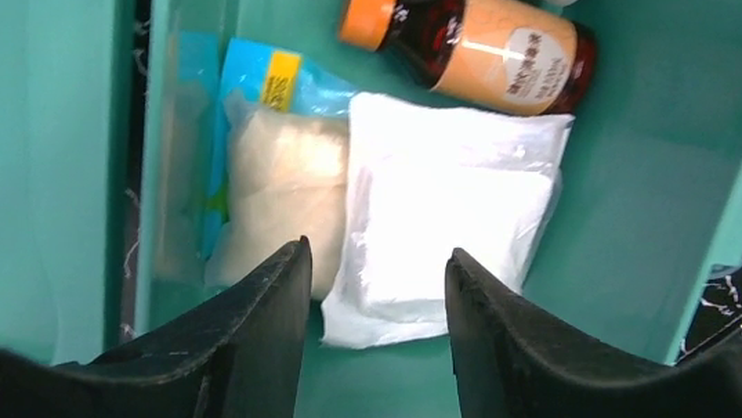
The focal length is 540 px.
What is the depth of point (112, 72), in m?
0.118
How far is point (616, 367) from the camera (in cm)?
7.0
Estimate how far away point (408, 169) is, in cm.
20.0
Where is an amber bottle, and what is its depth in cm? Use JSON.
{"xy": [477, 44], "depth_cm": 20.1}
